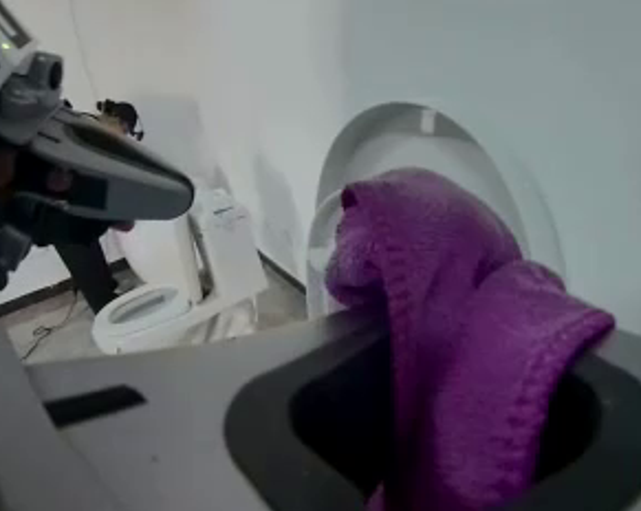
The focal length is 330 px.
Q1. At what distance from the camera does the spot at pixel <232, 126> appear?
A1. about 190.3 centimeters

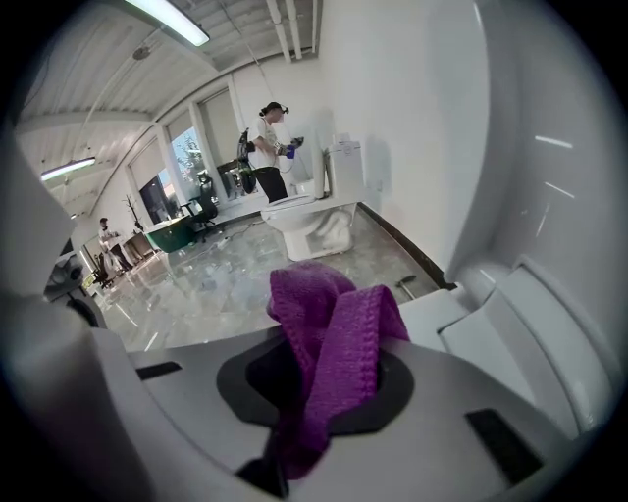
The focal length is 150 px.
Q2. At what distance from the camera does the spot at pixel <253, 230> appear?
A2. about 204.0 centimeters

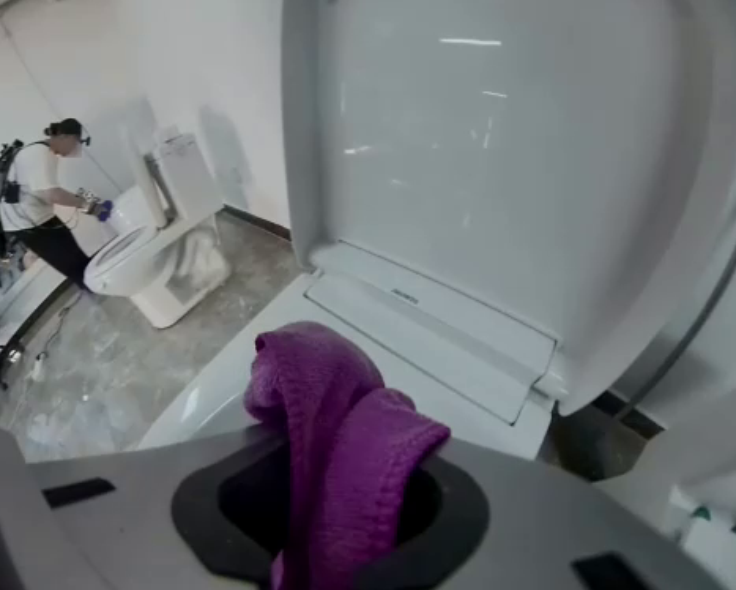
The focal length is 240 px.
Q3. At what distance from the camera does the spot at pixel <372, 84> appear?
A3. about 19.6 centimeters

